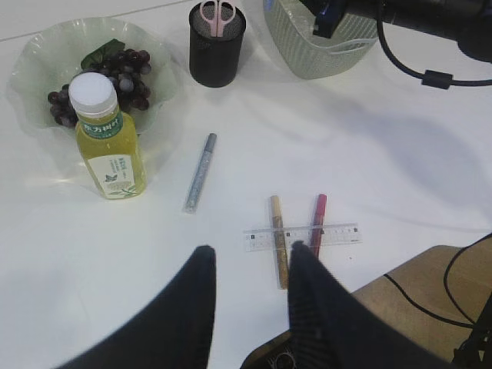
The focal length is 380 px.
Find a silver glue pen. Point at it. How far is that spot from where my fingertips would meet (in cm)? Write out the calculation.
Where the fingertips would meet: at (253, 271), depth ≈ 12.0 cm
Silver glue pen: at (201, 173), depth ≈ 54.0 cm
Forward = object depth - fingertip depth = 54.0 - 12.0 = 42.0 cm
Right of the fingertips ≈ -6.7 cm
Down from the fingertips ≈ -3.0 cm
Straight-line distance = sqrt(forward^2 + right^2 + down^2) = sqrt(42.0^2 + (-6.7)^2 + (-3.0)^2) = 42.6 cm
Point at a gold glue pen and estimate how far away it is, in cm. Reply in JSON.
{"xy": [276, 216], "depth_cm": 53.1}
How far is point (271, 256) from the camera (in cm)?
51.5
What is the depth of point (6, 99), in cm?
55.3
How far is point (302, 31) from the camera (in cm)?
67.3
